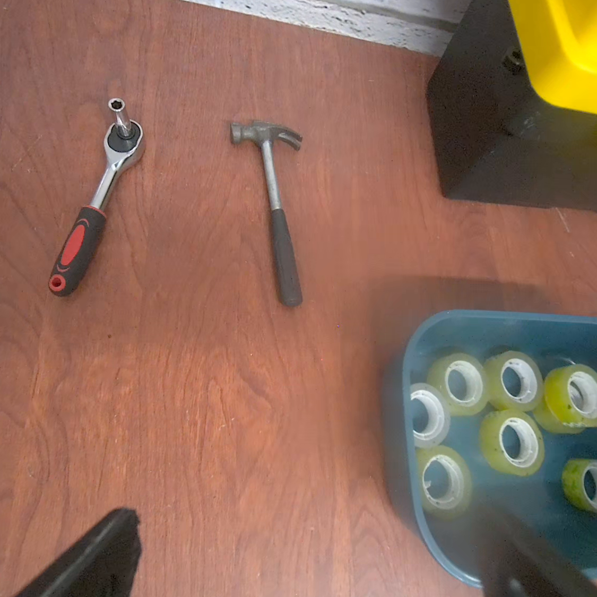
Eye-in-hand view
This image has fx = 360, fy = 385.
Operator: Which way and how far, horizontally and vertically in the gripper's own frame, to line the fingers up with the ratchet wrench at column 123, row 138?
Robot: The in-plane displacement from the gripper axis to the ratchet wrench at column 123, row 138 amounts to 15.6 centimeters to the left and 7.6 centimeters up.
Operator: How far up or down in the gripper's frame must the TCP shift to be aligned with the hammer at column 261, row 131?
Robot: The TCP, moving up or down in the gripper's frame to center on the hammer at column 261, row 131, needs to go 8.0 centimeters up.
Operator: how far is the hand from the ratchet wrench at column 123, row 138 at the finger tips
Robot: The gap between the jaw tips and the ratchet wrench is about 32.0 centimeters.
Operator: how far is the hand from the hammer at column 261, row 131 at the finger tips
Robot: The gap between the jaw tips and the hammer at column 261, row 131 is about 31.7 centimeters.
